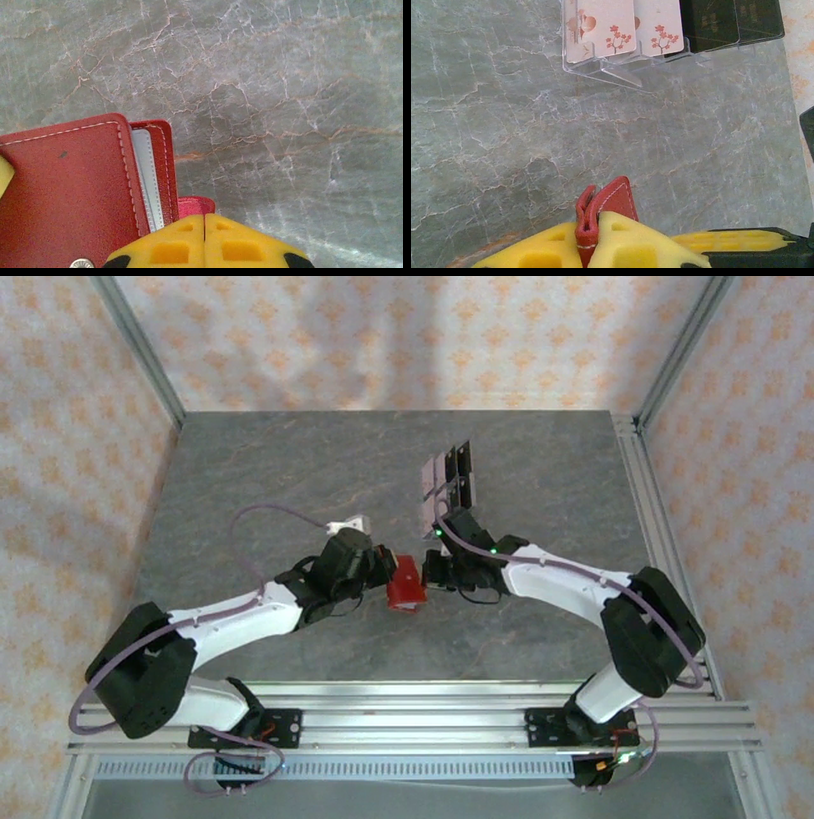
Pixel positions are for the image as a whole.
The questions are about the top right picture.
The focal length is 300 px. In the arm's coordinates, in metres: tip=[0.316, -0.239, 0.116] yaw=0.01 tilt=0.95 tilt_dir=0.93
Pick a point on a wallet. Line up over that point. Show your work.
Wallet: at (607, 199)
Going straight down, the gripper lands at: (475, 216)
Offset right in the picture ≈ 0.015 m
Offset up in the picture ≈ 0.009 m
Picture right, in the arm's axes = (cos(yaw), sin(yaw)) = (cos(0.01), sin(0.01)) = (1.000, 0.010)
Picture up, in the arm's axes = (-sin(yaw), cos(yaw)) = (-0.010, 1.000)
Move = offset right * picture right + offset up * picture up = 0.015 * (1.000, 0.010) + 0.009 * (-0.010, 1.000) = (0.015, 0.009) m
Target = tip + move = (0.316, -0.239) + (0.015, 0.009) = (0.331, -0.230) m
Distance to move = sqrt(0.015^2 + 0.009^2) = 0.017 m
Lined up before the move (within 0.02 m)? 0.017 < 0.02, so yes
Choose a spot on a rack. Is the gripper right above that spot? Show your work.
Rack: at (610, 71)
Going straight down, the gripper lands at: (475, 216)
Offset right in the picture ≈ 0.090 m
Offset up in the picture ≈ 0.107 m
Picture right, in the arm's axes = (cos(yaw), sin(yaw)) = (cos(0.01), sin(0.01)) = (1.000, 0.010)
Picture up, in the arm's axes = (-sin(yaw), cos(yaw)) = (-0.010, 1.000)
Move = offset right * picture right + offset up * picture up = 0.090 * (1.000, 0.010) + 0.107 * (-0.010, 1.000) = (0.089, 0.108) m
Target = tip + move = (0.316, -0.239) + (0.089, 0.108) = (0.405, -0.131) m
Distance to move = sqrt(0.089^2 + 0.108^2) = 0.140 m
Lined up (within 0.02 m)? 0.140 >= 0.02, so no
